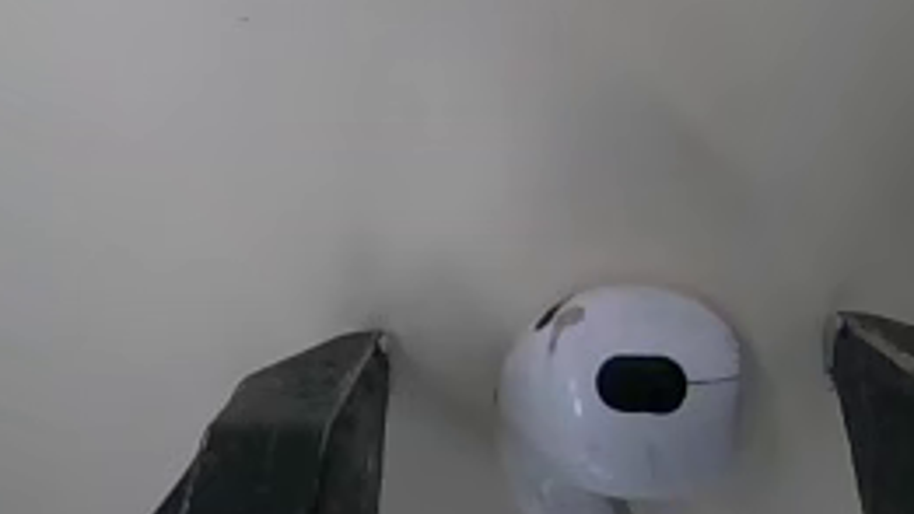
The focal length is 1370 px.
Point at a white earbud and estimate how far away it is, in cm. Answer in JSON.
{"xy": [621, 393], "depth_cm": 9.8}
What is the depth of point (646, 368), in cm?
9.8
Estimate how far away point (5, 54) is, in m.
0.10
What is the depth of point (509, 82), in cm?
9.6
